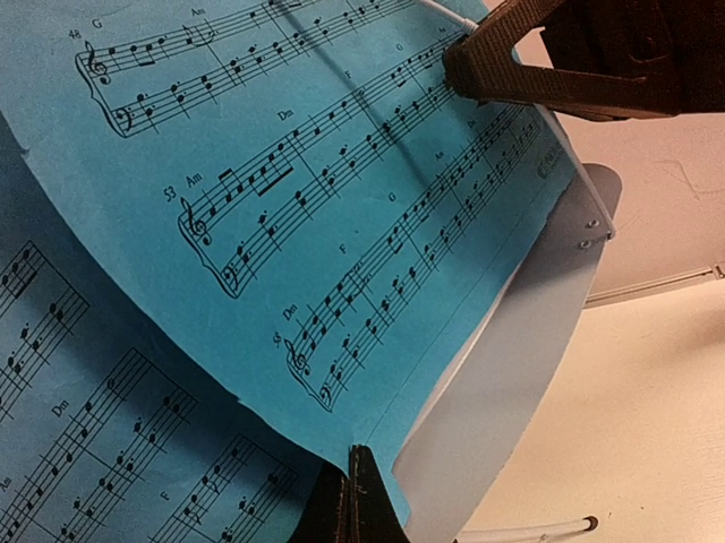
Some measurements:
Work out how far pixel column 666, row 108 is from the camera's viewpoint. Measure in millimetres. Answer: 86 millimetres.
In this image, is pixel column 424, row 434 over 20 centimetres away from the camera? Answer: No.
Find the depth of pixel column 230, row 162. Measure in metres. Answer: 0.086 metres.
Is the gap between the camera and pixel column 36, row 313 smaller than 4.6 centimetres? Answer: No.
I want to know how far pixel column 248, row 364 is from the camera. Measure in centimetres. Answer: 8.3 centimetres.
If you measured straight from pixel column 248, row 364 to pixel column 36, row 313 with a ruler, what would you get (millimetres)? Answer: 50 millimetres.
